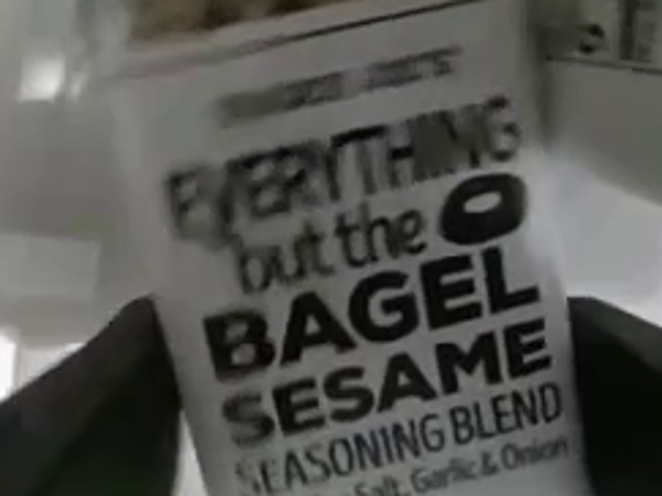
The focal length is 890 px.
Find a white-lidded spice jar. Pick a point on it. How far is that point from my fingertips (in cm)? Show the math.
Where the fingertips would meet: at (384, 334), depth ≈ 10.9 cm
White-lidded spice jar: at (303, 14), depth ≈ 8.4 cm
Ahead = object depth − fingertip depth = 8.4 − 10.9 = -2.5 cm
Right of the fingertips ≈ -1.0 cm
Down from the fingertips ≈ -3.4 cm
Distance = √(ahead² + right² + down²) = √((-2.5)² + (-1.0)² + (-3.4)²) = 4.3 cm
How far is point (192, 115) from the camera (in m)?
0.084
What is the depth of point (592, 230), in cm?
14.1
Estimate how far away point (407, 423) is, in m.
0.092
